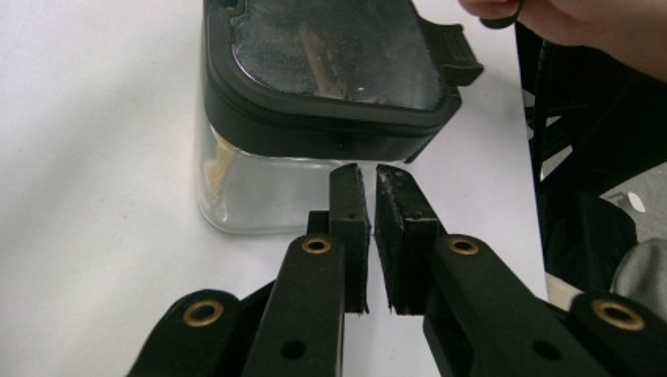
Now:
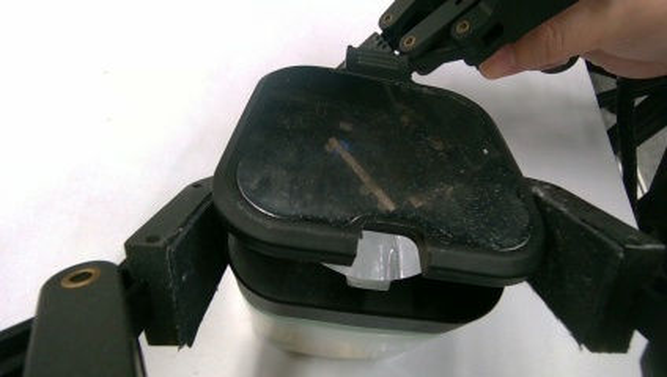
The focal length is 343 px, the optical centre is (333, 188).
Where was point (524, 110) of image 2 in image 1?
hidden
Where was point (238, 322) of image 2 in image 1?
[176, 184]
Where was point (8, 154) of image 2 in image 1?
out of view
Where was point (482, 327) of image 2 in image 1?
hidden
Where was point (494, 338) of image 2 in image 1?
hidden
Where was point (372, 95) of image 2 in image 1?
out of view
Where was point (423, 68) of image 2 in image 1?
out of view
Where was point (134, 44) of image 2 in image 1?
out of view
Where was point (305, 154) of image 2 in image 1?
out of view
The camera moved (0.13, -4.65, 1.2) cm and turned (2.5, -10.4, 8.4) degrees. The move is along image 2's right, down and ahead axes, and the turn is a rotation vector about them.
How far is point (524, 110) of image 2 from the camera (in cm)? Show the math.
Same point in image 1: hidden, so can't triangulate
Depth by eye ≈ 25.1 cm
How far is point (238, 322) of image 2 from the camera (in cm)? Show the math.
Same point in image 1: (176, 184)
Lens distortion: small
Corrected for the turn = (176, 184) rotated by (-2.5, 10.4, -8.4) degrees = (248, 216)
Disparity in y = 216 - 322 = -106 px
Pixels from centre = 216 - 188 = 28 px
Depth = (focal length * move down - pixels from centre * move ahead) / disparity = (343 * (-4.65) - 28 * 1.2) / (-106) = (-1594.95 - 33.6) / (-106) = -1628.55 / (-106) = 15.4 cm
